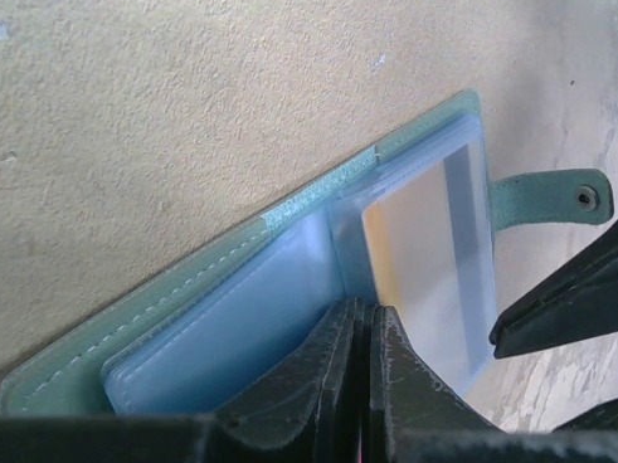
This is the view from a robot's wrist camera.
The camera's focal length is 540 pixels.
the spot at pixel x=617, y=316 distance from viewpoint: 15.4 centimeters
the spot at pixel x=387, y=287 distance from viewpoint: 14.8 centimeters
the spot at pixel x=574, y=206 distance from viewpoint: 18.2 centimeters
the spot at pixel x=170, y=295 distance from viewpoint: 11.2 centimeters
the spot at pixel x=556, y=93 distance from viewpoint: 24.4 centimeters
